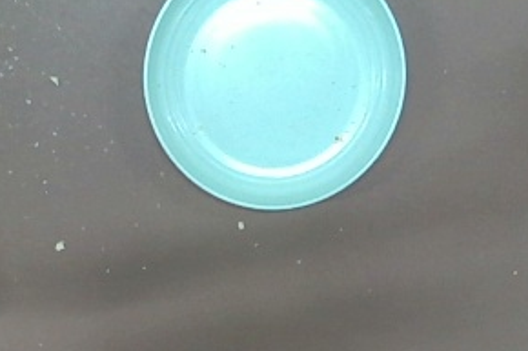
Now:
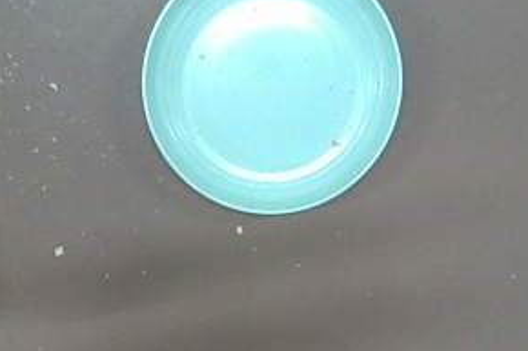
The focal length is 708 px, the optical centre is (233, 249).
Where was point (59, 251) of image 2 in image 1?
[59, 246]
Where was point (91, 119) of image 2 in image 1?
[92, 113]
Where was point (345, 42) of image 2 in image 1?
[348, 37]
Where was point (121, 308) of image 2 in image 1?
[121, 303]
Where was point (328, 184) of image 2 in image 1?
[330, 180]
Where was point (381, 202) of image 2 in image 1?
[383, 198]
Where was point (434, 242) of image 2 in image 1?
[436, 238]
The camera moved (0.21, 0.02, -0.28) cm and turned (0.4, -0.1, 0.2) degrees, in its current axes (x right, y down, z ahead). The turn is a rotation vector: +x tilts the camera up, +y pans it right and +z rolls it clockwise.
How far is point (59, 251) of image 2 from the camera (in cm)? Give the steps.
In image 1: (59, 246)
Lens distortion: small
Corrected for the turn = (59, 246) rotated by (-0.4, 0.1, -0.2) degrees = (60, 252)
Disparity in x = 60 - 59 = 1 px, too small to triangulate
Estimated depth: about 58.8 cm
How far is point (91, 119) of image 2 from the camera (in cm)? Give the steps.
In image 1: (92, 113)
Lens distortion: small
Corrected for the turn = (92, 113) rotated by (-0.4, 0.1, -0.2) degrees = (93, 119)
Disparity in x = 93 - 91 = 2 px, too small to triangulate
Estimated depth: about 56.2 cm
